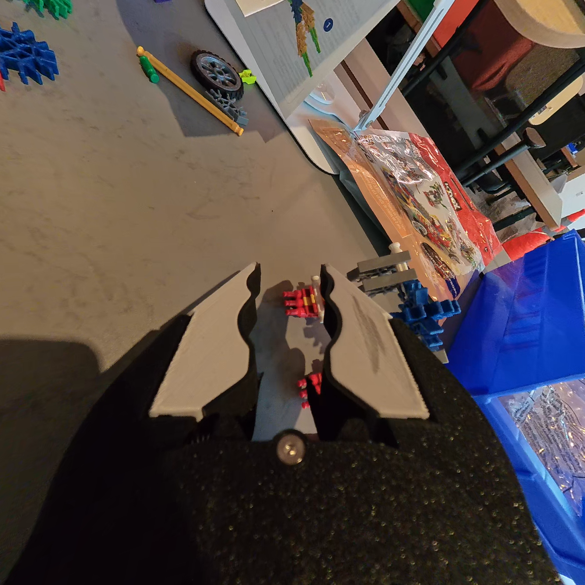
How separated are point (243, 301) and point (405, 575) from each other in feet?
0.276

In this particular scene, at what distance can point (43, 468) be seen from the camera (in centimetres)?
9.2

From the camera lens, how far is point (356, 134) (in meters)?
0.305

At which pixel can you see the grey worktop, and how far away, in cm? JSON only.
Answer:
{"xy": [126, 196], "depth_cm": 14.3}

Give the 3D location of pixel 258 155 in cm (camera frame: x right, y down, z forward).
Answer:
(-2.9, -11.8, 21.2)

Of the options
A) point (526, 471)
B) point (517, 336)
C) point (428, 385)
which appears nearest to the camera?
point (428, 385)

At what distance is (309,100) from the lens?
0.273 meters

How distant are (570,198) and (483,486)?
6.792 m

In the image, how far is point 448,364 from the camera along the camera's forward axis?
0.233m

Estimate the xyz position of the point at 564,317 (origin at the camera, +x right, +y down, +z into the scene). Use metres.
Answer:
(0.202, 0.018, 0.183)

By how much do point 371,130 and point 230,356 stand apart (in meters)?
0.372

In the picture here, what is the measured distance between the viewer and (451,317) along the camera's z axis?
282 millimetres

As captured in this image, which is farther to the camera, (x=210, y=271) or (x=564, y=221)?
(x=564, y=221)

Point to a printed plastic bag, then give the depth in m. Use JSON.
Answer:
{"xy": [421, 202], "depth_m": 0.330}

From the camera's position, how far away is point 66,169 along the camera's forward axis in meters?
0.131

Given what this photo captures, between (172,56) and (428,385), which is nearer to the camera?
(428,385)

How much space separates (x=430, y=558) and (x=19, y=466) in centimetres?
13.2

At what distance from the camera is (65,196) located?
0.415ft

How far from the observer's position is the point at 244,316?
97 mm
